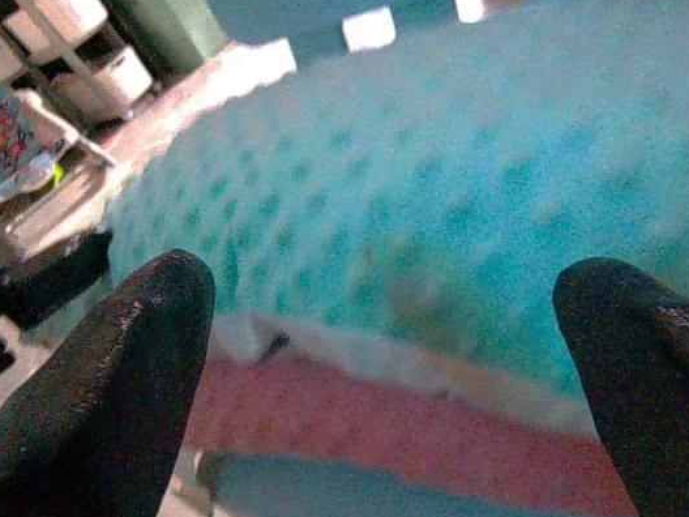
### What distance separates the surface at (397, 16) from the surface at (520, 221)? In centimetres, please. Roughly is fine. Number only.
27

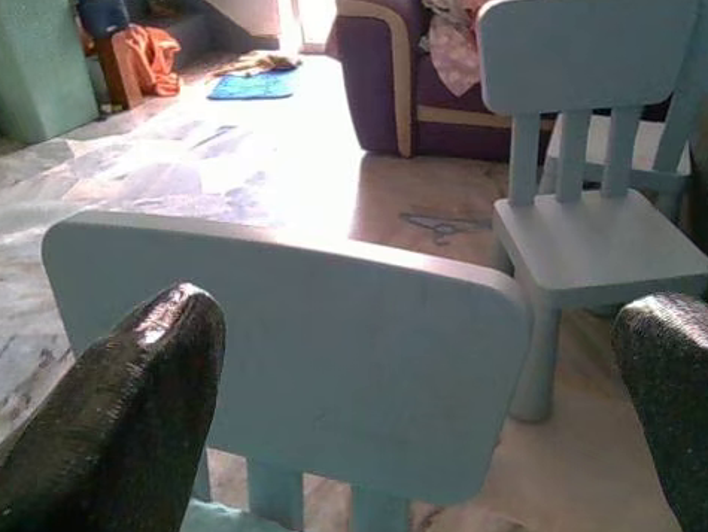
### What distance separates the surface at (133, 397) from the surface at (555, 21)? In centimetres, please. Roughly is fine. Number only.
108

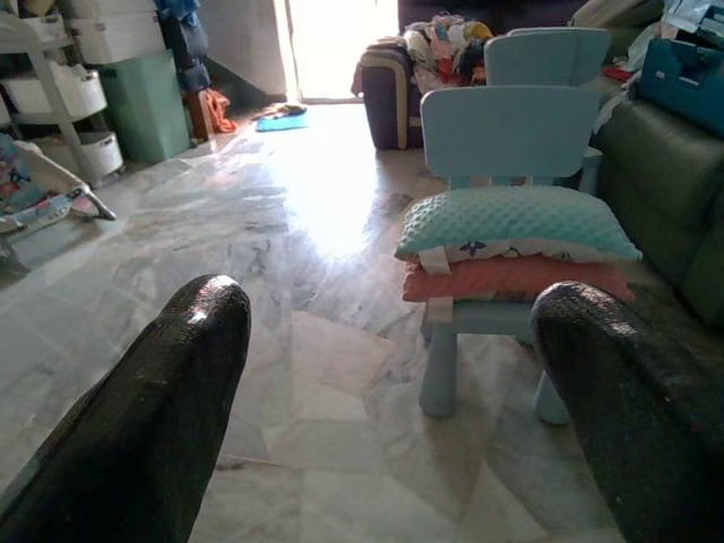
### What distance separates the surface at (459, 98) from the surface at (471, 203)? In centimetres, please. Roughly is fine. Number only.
25

